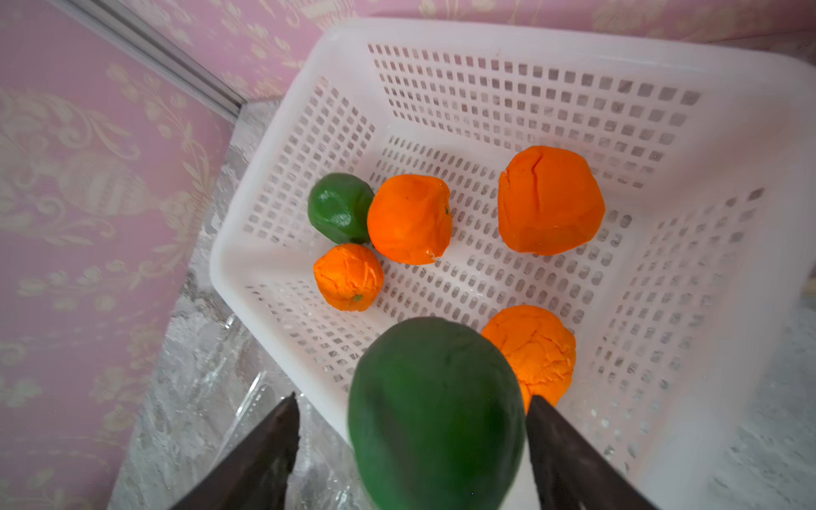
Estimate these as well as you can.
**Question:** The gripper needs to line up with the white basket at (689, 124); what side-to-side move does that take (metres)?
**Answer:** right: 0.146

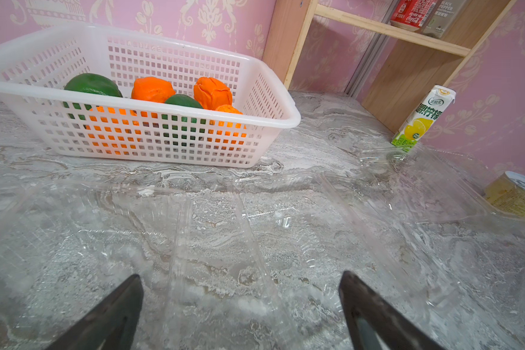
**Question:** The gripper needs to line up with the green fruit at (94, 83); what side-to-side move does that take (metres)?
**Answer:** left: 0.199

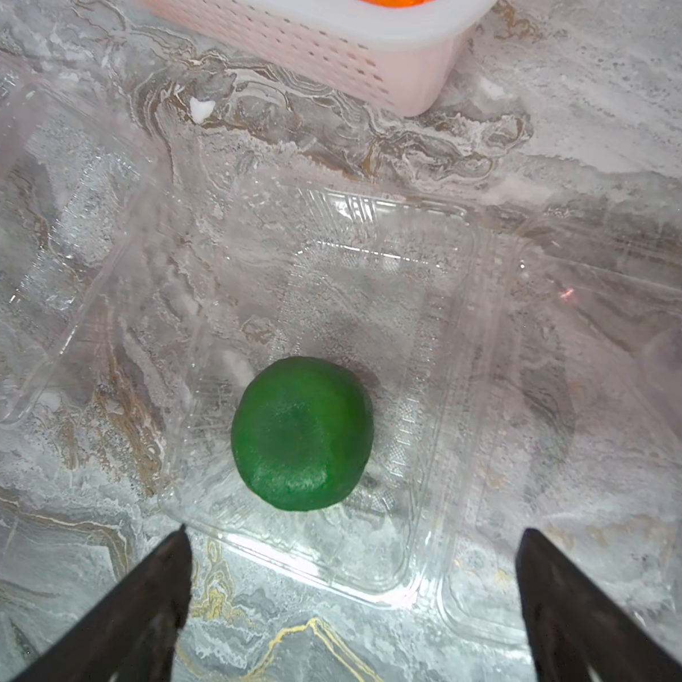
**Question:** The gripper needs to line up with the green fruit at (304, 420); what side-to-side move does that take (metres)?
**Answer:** left: 0.021

